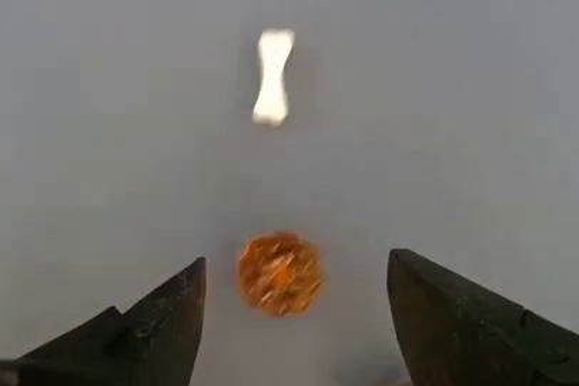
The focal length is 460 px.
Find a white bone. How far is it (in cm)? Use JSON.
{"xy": [273, 74], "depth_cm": 13.0}
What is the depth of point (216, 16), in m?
0.133
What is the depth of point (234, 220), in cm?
13.5
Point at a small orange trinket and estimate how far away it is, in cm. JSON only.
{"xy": [280, 275], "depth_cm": 12.5}
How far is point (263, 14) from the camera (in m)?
0.134
